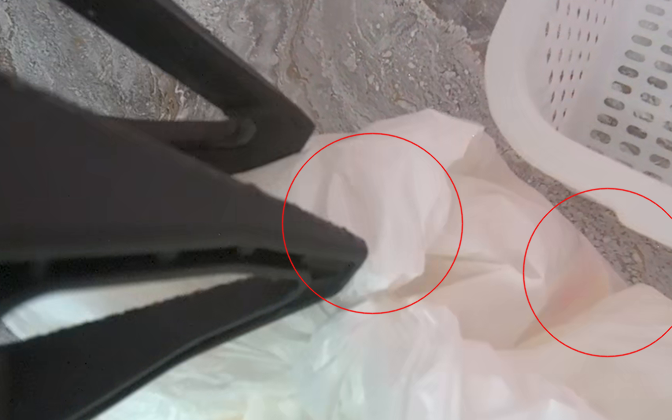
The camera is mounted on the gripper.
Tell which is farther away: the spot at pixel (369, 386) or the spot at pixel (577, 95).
the spot at pixel (577, 95)
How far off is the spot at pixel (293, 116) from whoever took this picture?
139 millimetres
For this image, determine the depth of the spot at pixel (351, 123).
303 millimetres
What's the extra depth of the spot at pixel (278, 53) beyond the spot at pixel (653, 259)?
86 millimetres
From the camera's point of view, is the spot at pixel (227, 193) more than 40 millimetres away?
yes
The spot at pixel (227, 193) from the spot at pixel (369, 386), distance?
44 millimetres
